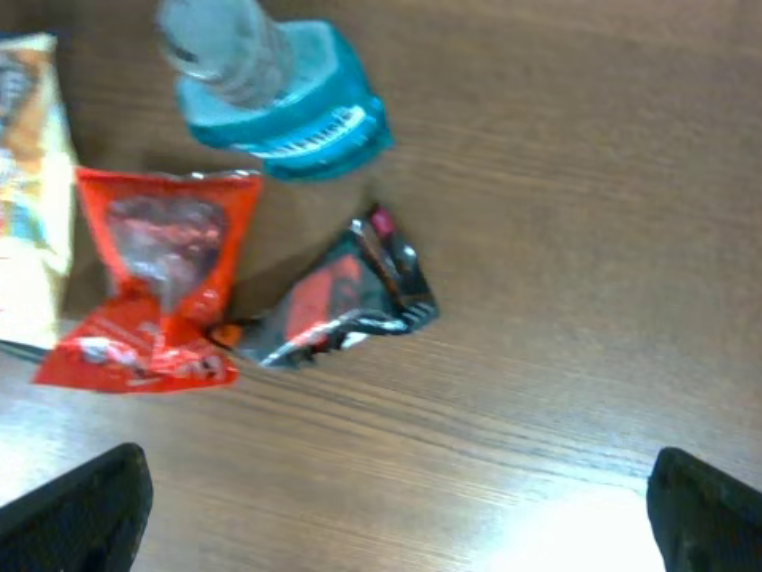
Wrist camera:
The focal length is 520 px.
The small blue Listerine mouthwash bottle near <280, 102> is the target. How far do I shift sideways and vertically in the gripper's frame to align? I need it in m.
0.044 meters to the left; 0.053 meters up
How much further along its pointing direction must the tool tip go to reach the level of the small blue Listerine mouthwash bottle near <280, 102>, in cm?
about 12.8 centimeters
